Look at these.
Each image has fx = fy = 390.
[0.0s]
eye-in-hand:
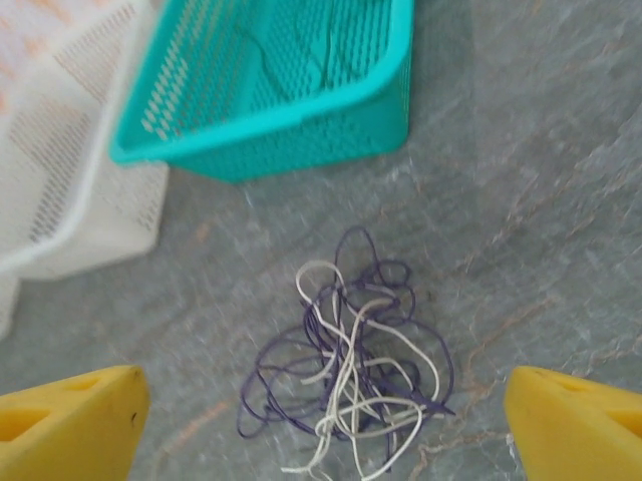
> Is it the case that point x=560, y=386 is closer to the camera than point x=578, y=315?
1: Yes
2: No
1
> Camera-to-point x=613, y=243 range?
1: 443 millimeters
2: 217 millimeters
2
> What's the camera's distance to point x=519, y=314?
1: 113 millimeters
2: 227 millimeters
2
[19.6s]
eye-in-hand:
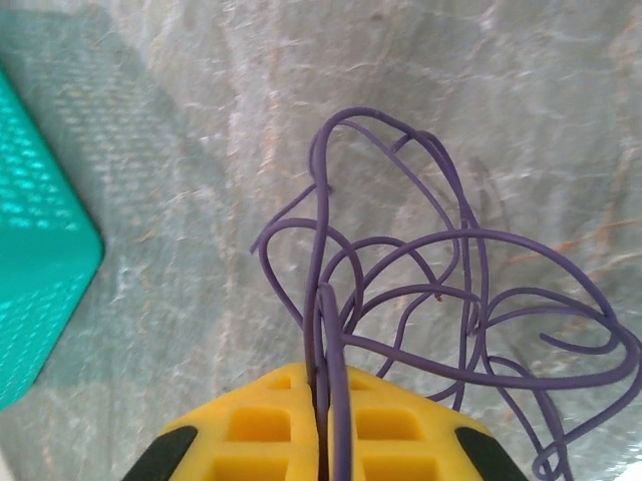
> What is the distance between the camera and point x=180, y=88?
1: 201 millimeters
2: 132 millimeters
1
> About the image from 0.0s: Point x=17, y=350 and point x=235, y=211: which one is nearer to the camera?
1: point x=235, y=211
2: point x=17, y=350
1
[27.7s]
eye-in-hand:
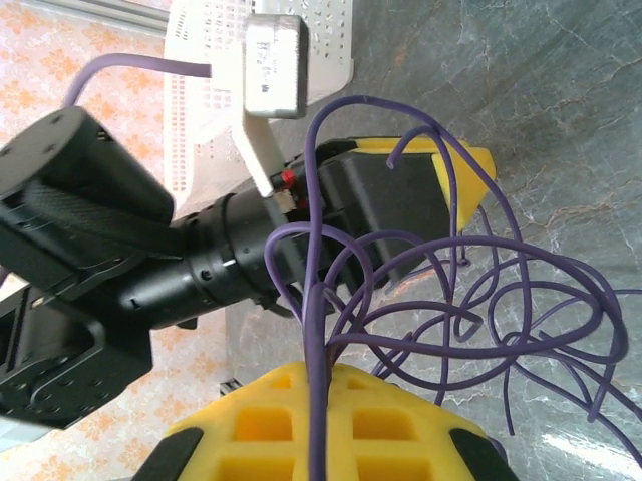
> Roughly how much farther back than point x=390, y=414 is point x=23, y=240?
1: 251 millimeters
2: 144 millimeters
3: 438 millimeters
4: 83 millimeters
4
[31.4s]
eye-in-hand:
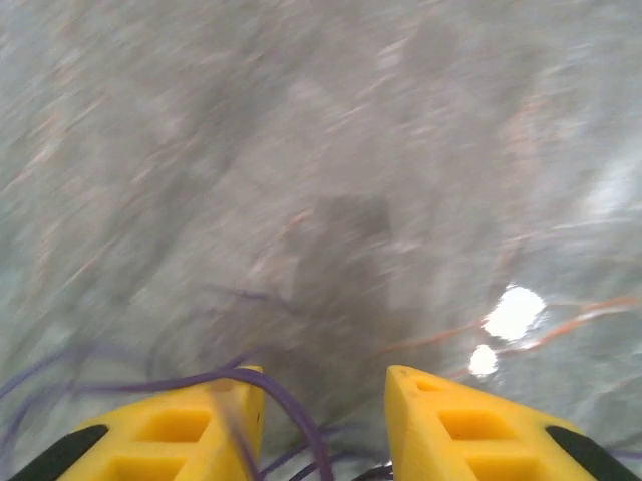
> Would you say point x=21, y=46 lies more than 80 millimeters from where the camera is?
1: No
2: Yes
2
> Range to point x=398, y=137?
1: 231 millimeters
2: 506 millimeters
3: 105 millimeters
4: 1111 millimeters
3
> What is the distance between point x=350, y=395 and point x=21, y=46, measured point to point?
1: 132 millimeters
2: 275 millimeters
1
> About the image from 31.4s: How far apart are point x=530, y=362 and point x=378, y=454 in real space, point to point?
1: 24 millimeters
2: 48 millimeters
2
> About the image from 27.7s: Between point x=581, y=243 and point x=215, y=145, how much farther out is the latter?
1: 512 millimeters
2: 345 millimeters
2
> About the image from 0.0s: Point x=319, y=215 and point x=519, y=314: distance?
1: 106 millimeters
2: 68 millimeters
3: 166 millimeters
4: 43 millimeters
3
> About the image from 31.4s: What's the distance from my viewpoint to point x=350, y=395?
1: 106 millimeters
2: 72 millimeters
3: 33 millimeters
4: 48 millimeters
1
